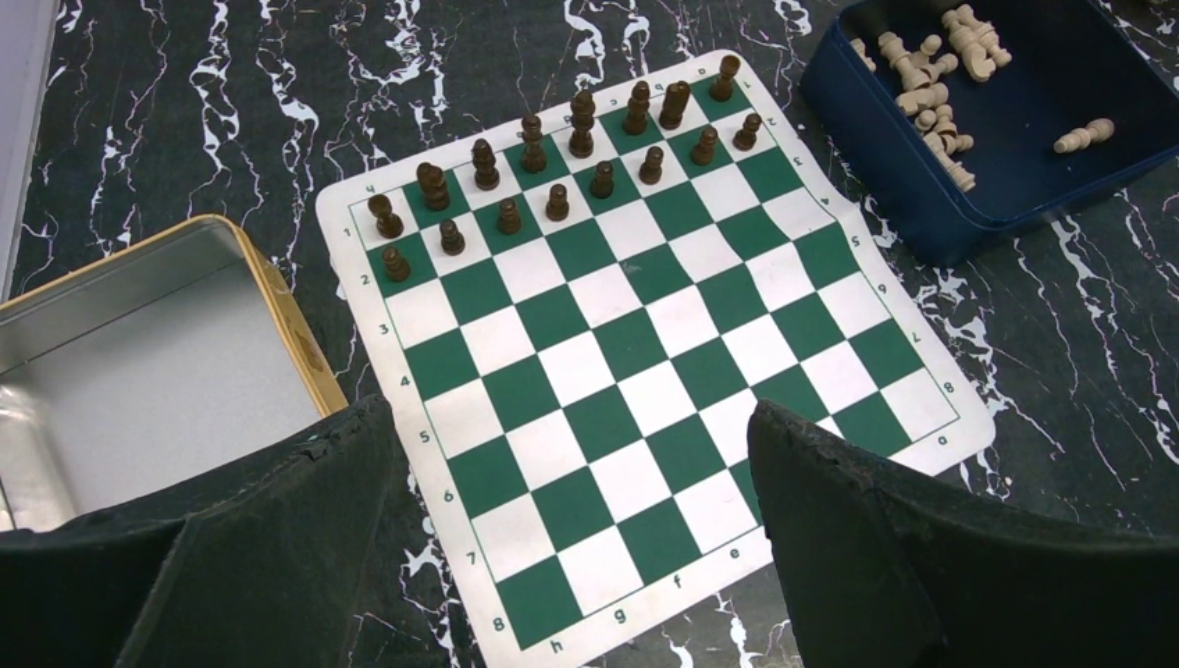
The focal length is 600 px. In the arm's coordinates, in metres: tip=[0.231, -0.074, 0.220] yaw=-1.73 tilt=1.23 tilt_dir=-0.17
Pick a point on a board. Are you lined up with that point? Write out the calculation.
Board: pixel (583, 347)
Spot straight below the gripper: (555, 496)
Offset right in the image ≈ 0.015 m
Offset up in the image ≈ 0.090 m
Image right, in the arm's axes = (cos(yaw), sin(yaw)) = (cos(-1.73), sin(-1.73)) = (-0.159, -0.987)
Image up, in the arm's axes = (-sin(yaw), cos(yaw)) = (0.987, -0.159)
Move = offset right · image right + offset up · image up = 0.015 · (-0.159, -0.987) + 0.090 · (0.987, -0.159) = (0.086, -0.029) m
Goal = tip + move = (0.231, -0.074) + (0.086, -0.029) = (0.317, -0.103) m
Length of the move = √(0.086² + (-0.029)²) = 0.091 m
Lined up (within 0.02 m)? 0.091 ≥ 0.02, so no
